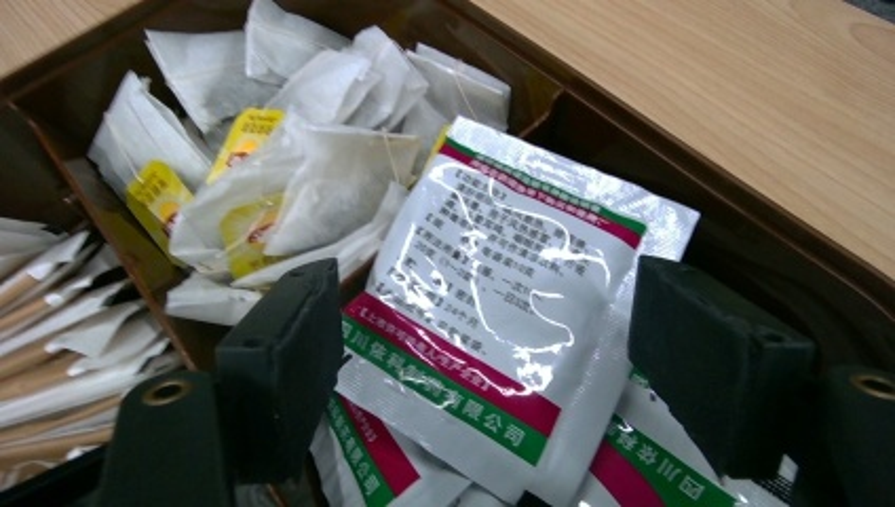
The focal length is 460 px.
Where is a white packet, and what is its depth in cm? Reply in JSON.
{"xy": [492, 305], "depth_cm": 11.0}
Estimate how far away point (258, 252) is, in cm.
13.6
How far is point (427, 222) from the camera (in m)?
0.12
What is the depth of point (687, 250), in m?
0.13
